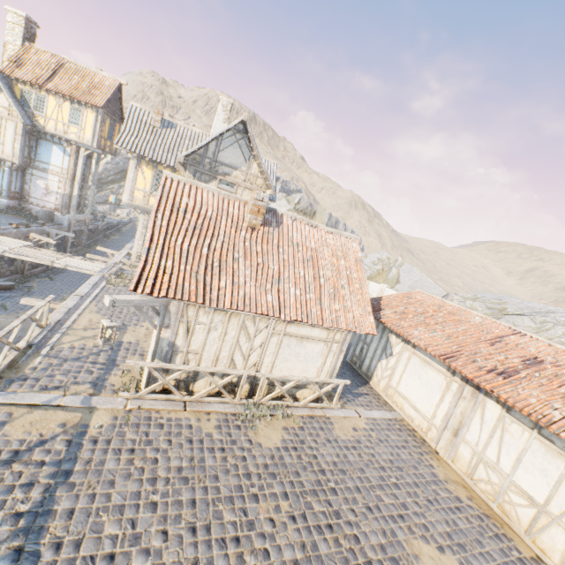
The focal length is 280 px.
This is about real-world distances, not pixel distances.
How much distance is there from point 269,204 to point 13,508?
188 ft

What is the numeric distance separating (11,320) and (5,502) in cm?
1411

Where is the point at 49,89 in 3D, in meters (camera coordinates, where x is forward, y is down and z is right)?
(21.05, -14.37, -17.33)

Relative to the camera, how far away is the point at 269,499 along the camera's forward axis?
19.7 ft

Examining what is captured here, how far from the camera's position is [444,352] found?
9.27m

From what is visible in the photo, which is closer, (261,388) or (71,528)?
(71,528)

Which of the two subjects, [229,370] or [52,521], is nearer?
[52,521]

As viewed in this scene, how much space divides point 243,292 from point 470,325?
9242 mm

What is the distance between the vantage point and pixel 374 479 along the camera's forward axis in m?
7.45

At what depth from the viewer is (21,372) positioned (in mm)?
7281

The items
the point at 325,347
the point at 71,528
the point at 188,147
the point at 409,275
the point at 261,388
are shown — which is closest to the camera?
the point at 71,528

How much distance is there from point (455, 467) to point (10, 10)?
3882cm

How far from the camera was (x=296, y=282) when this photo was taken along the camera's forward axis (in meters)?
9.32

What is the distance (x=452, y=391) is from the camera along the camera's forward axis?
30.9 feet

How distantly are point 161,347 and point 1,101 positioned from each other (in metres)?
26.8

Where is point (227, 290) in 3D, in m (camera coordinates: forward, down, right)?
(8.05, 0.24, -1.57)

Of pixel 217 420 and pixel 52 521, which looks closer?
pixel 52 521

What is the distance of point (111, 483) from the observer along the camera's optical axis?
5.35 meters

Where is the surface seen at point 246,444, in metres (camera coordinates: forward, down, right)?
(7.27, 4.17, -0.92)

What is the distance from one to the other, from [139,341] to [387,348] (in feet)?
33.1

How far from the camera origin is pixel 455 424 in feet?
29.8

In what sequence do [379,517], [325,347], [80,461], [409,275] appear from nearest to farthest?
[80,461] < [379,517] < [325,347] < [409,275]

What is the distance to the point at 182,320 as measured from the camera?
7.58m
